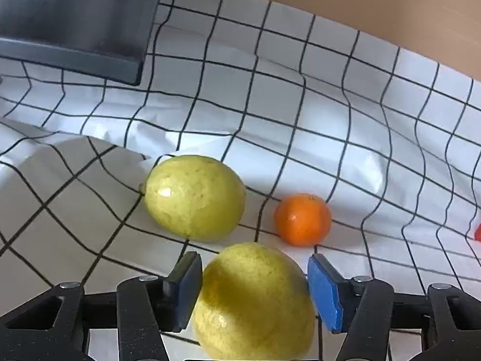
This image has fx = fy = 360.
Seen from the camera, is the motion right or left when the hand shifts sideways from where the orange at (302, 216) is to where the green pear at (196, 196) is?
left
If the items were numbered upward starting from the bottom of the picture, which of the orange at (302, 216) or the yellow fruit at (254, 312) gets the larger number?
the orange
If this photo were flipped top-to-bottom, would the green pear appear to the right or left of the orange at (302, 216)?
left
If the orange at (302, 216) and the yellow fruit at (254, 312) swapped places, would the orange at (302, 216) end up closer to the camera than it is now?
yes
